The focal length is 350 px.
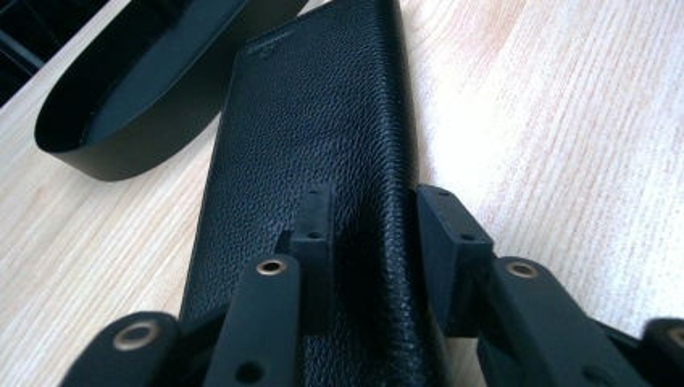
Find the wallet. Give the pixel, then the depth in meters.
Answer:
[315, 104], 0.148 meters

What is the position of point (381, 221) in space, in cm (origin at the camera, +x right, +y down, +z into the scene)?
(1.1, 0.8, 9.6)

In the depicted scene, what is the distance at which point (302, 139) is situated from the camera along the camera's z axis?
13.7cm

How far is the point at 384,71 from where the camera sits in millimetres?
136

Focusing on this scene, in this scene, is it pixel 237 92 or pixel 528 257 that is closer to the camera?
pixel 528 257

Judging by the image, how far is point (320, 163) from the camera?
0.403ft

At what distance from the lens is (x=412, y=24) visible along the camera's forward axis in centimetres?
17.7

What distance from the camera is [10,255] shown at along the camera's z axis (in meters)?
0.224

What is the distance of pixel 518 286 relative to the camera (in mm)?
62

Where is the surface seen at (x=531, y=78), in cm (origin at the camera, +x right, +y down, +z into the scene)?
(7.2, -4.4, 13.3)

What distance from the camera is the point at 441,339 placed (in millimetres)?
81

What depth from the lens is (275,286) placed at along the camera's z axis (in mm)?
63

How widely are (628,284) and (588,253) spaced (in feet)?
0.037

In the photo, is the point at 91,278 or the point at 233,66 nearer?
the point at 91,278

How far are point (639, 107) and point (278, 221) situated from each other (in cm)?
12.3

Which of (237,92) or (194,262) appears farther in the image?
(237,92)

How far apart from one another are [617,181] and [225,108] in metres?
0.165

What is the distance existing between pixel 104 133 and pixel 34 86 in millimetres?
225
